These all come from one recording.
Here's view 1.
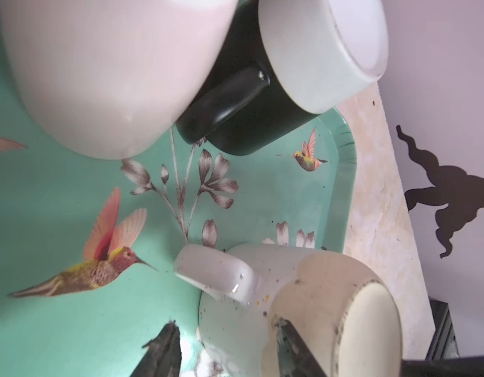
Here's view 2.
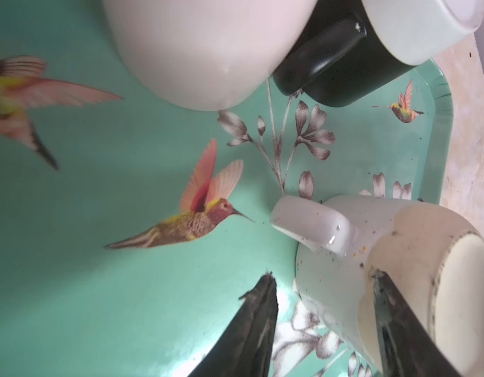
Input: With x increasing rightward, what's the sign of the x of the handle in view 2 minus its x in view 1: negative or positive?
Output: positive
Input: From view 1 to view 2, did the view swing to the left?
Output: yes
